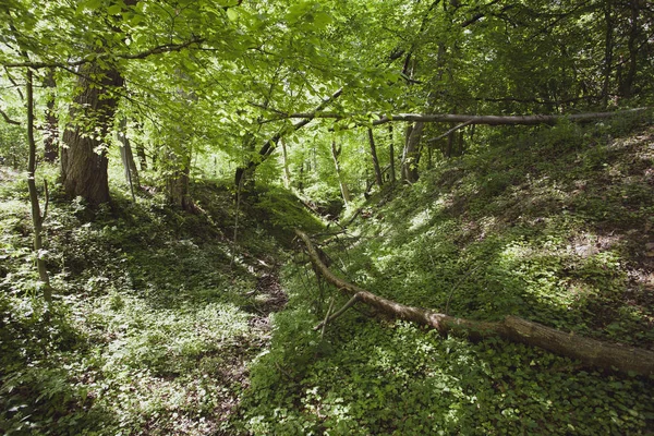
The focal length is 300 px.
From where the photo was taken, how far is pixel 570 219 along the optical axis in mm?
5875

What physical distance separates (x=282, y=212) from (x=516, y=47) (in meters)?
11.7

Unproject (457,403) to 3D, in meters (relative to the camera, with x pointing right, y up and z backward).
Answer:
(1.50, -2.15, -3.51)

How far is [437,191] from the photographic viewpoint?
10.9 m

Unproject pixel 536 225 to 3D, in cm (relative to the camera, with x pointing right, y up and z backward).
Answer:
(431, -15, -625)

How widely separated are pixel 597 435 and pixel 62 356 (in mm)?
6907

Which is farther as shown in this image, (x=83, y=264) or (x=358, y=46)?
(x=358, y=46)

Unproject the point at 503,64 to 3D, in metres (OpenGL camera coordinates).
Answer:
(5.48, 4.77, -9.48)

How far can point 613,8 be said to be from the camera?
8.95 meters

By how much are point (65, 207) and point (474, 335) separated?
32.9 ft

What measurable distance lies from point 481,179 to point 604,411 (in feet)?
24.2

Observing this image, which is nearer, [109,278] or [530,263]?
[530,263]

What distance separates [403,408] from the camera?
12.1 feet

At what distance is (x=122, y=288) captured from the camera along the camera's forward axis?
7.14m

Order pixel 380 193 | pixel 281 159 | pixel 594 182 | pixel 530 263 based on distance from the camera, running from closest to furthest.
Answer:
pixel 530 263, pixel 594 182, pixel 380 193, pixel 281 159

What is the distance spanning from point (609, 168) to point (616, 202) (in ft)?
4.32

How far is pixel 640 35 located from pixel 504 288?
367 inches

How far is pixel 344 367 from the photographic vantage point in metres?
4.61

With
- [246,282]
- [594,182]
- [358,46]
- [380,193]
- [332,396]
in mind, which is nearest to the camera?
[332,396]

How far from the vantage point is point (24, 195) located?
7.87m

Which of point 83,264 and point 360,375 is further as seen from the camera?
point 83,264

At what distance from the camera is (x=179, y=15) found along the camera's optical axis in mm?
2990

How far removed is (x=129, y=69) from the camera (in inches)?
188
